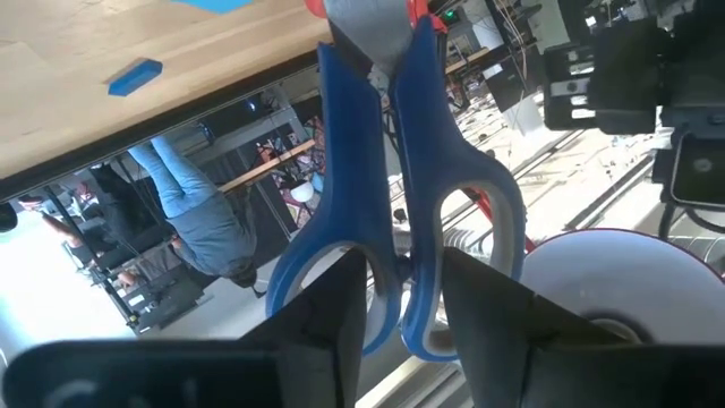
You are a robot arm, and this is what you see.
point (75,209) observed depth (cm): 270.8
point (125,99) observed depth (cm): 37.7
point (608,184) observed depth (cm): 372.9
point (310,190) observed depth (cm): 327.6
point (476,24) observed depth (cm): 380.3
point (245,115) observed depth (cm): 299.2
